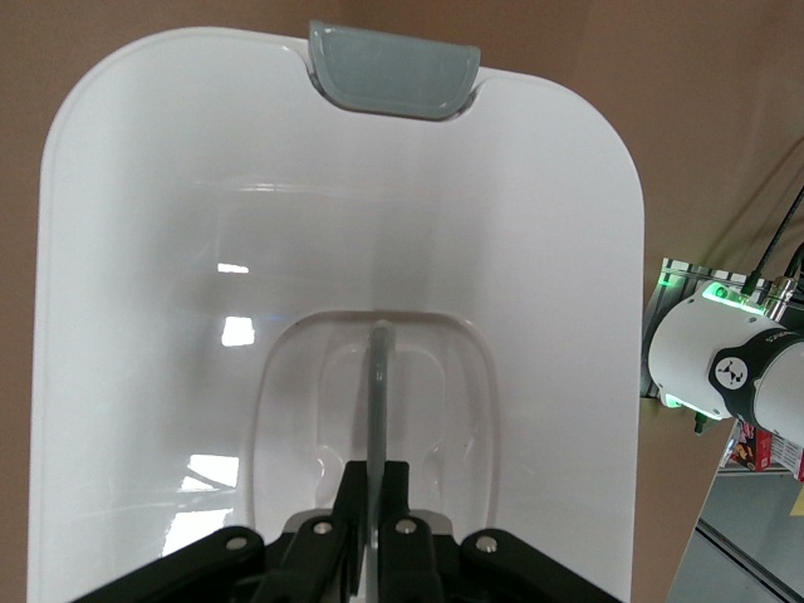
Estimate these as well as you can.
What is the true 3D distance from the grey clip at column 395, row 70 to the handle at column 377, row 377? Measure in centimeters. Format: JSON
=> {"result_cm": 11}
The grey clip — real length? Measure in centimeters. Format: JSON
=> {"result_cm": 6}
